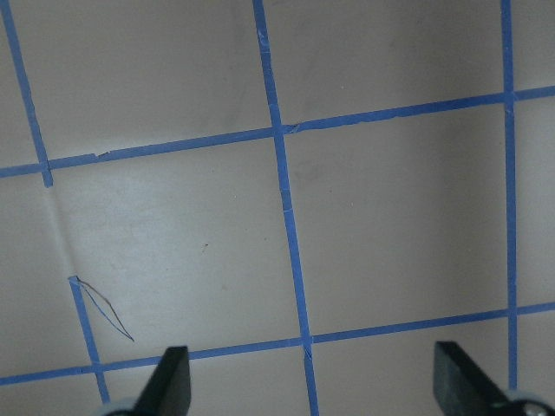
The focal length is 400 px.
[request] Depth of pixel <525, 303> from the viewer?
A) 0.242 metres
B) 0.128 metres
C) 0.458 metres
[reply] C
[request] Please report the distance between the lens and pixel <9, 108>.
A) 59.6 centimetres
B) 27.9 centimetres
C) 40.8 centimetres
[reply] C
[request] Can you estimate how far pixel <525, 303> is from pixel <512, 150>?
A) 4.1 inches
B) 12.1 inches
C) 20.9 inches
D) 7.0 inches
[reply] D
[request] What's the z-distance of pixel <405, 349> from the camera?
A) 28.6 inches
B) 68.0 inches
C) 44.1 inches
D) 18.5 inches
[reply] D
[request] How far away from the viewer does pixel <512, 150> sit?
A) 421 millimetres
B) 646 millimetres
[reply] A
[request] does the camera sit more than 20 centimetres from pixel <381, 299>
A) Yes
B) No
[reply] A
